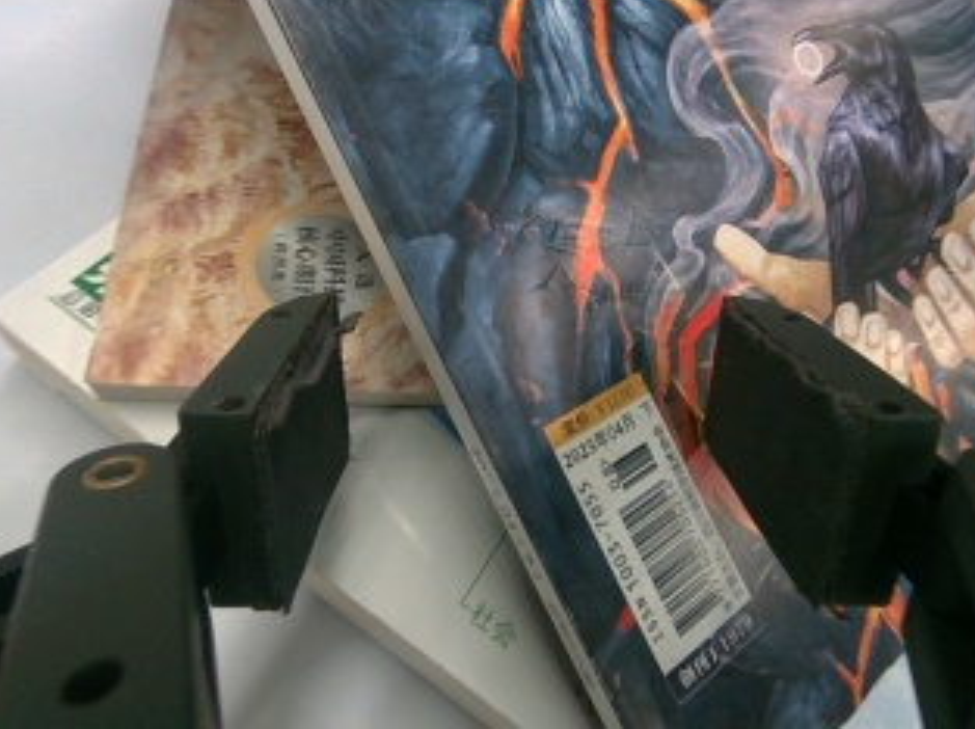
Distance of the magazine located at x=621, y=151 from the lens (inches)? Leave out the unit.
4.3
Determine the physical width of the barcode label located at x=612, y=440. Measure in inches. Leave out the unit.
0.7
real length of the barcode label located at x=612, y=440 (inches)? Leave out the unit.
1.5
